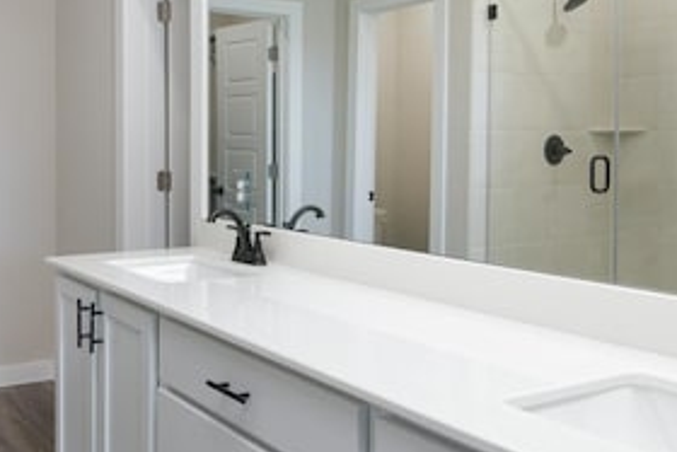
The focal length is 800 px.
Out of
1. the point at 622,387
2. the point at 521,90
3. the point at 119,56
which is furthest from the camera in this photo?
the point at 119,56

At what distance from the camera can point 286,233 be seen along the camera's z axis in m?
2.46

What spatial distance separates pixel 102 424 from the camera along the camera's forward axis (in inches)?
86.9

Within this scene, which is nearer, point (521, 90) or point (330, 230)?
point (521, 90)

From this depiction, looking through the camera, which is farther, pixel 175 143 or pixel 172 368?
pixel 175 143

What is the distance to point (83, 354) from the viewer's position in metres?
2.30

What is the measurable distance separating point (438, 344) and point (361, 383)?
12.8 inches

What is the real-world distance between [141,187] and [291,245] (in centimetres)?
108

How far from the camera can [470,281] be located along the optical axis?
1873 mm

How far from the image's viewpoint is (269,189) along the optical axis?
255 centimetres

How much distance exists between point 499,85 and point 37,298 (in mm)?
3118

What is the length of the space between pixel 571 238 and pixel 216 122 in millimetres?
1393

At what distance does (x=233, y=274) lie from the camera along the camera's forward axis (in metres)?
2.41

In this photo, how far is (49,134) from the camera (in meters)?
4.07

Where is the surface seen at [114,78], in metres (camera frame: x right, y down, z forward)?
(-0.97, -0.63, 3.32)

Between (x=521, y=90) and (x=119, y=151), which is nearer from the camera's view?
(x=521, y=90)

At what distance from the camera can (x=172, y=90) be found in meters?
3.31

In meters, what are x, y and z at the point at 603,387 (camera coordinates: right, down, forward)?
(0.38, 0.24, 1.34)

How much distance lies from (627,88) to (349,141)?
0.84 metres

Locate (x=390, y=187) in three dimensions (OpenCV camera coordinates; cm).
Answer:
(12, -10, 210)

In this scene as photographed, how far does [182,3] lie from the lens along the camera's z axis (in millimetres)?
3175

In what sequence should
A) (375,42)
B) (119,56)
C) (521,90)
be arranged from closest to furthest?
1. (521,90)
2. (375,42)
3. (119,56)

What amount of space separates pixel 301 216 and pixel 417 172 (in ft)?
1.65
